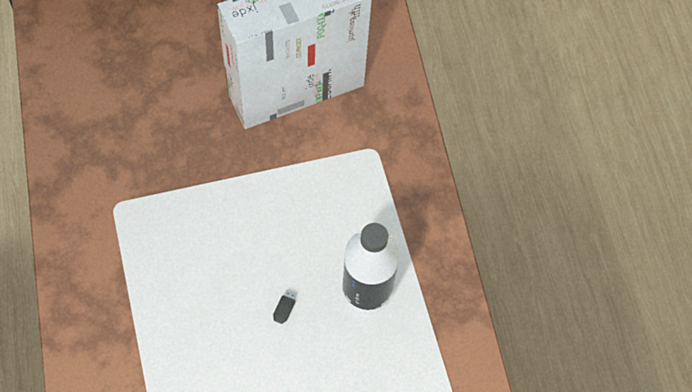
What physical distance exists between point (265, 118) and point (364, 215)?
0.605 ft

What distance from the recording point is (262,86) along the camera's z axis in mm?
1381

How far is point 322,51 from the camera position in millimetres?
1369

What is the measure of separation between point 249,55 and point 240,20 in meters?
0.043

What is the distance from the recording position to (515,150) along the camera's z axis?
2355 millimetres

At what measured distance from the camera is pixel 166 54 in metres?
1.501

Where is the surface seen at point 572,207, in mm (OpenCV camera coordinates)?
(465, 23, 2301)

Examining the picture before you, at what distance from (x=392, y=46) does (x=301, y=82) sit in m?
0.170

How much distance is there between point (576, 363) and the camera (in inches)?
84.71

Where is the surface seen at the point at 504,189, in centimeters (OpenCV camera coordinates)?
(32.8, -1.4, 231.4)

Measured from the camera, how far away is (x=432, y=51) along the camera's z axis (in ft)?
8.065

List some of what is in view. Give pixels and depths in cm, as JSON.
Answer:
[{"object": "box", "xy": [291, 53], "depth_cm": 134.4}]

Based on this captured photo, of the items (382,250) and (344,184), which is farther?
(344,184)

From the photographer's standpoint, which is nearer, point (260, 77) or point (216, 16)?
point (260, 77)

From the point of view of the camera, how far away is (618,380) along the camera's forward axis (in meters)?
2.139

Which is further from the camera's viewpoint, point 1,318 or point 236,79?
point 1,318

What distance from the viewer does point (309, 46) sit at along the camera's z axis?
134.7 cm

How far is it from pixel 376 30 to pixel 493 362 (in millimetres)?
487
